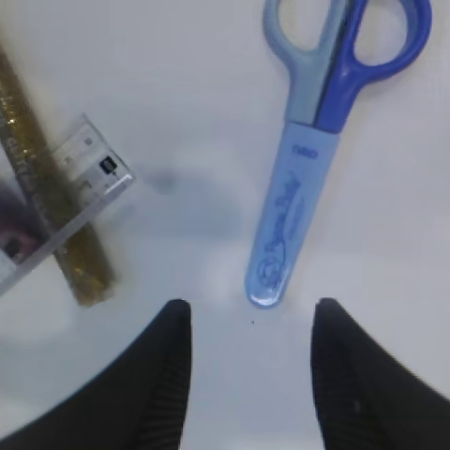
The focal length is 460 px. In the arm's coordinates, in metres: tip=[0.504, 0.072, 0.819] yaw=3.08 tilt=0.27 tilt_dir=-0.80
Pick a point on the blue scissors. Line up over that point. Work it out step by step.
Blue scissors: at (328, 74)
Spot straight below the gripper: (277, 282)
Gap right in the image ≈ 0.015 m
Gap up in the image ≈ 0.073 m
Image right, in the arm's axes = (cos(yaw), sin(yaw)) = (cos(3.08), sin(3.08)) = (-0.998, 0.062)
Image up, in the arm's axes = (-sin(yaw), cos(yaw)) = (-0.062, -0.998)
Move = gap right × image right + gap up × image up = 0.015 × (-0.998, 0.062) + 0.073 × (-0.062, -0.998) = (-0.019, -0.072) m
Target = tip + move = (0.504, 0.072) + (-0.019, -0.072) = (0.485, 0.000) m
Distance to move = √((-0.019)² + (-0.072)²) = 0.074 m
Lined up already (within 0.02 m)? 0.074 ≥ 0.02, so no
